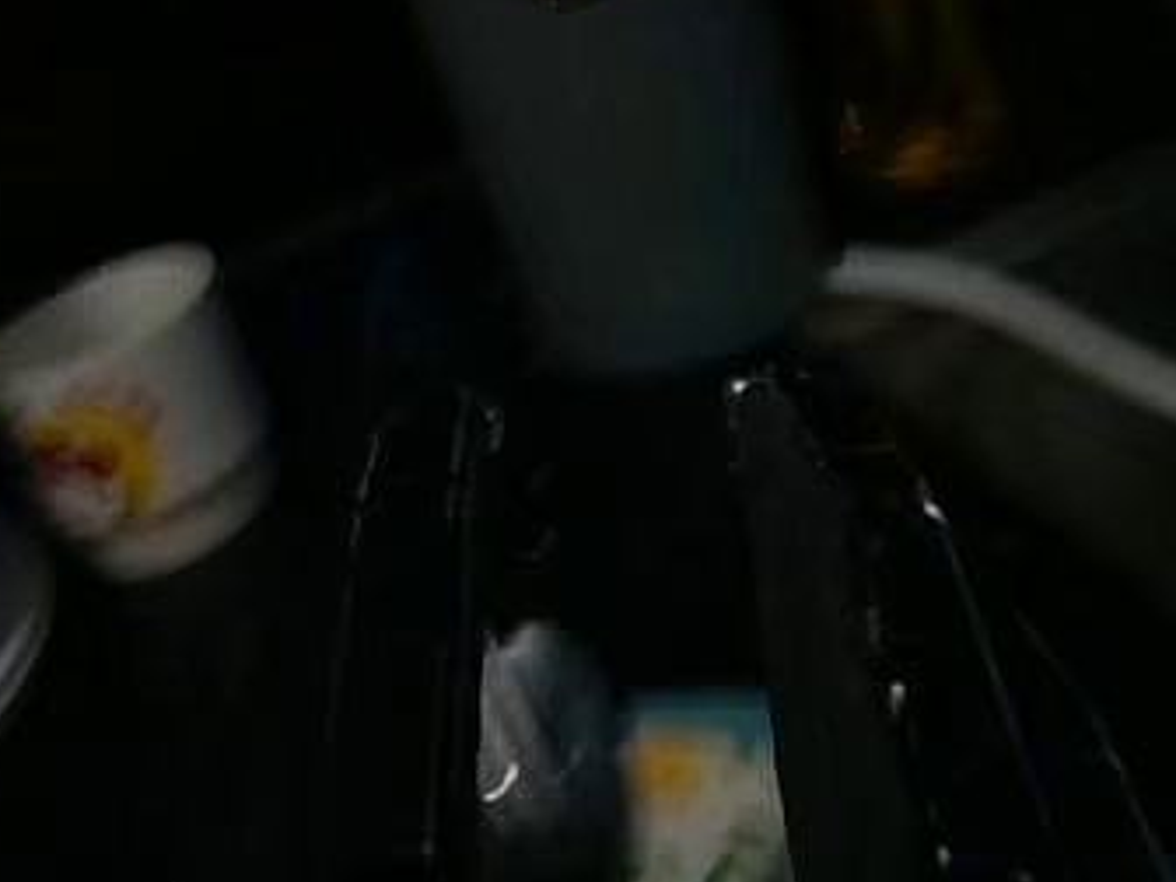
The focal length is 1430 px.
Question: would the small cup at x=120, y=386 be more than 50 mm across
1: Yes
2: No
Answer: 1

